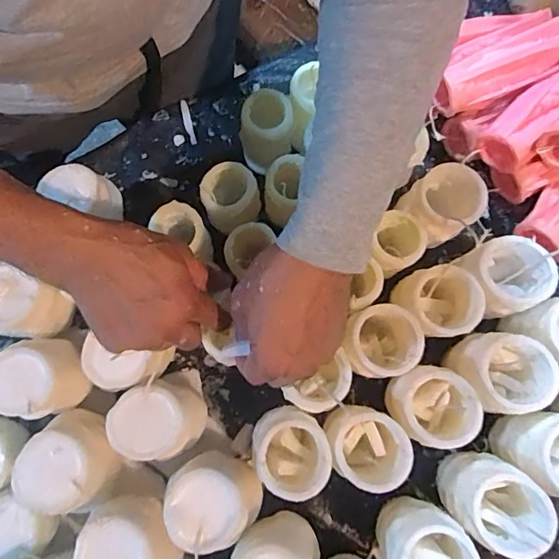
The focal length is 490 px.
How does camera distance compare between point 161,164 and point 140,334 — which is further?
point 161,164

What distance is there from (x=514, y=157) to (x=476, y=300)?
0.166 metres

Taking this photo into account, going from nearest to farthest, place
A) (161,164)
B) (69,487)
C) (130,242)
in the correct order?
(130,242)
(69,487)
(161,164)

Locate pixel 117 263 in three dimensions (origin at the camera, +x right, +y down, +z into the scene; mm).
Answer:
(-114, -12, 337)

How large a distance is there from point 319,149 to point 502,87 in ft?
0.994

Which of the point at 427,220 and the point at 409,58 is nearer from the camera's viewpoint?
the point at 409,58

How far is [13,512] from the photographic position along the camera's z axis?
426 millimetres

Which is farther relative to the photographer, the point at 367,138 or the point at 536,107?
the point at 536,107

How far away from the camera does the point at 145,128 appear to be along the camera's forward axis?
1.829 feet

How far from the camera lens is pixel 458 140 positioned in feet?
1.865

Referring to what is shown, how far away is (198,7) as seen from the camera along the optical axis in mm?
456

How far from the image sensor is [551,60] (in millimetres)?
511

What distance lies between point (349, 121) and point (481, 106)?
0.301 metres

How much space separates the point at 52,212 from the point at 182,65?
0.267 meters

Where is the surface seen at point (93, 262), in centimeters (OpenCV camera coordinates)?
(-13.0, -1.3, 33.4)

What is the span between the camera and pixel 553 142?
0.516 m

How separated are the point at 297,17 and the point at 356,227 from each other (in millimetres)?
482

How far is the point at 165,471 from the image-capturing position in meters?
0.506

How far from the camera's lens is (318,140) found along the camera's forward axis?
1.086ft

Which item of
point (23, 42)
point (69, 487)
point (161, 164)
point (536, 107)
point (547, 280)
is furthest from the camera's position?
point (161, 164)

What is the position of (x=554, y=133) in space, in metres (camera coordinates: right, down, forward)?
(0.270, -0.147, 0.499)

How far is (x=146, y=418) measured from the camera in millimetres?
412

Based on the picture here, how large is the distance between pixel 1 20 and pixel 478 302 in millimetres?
402
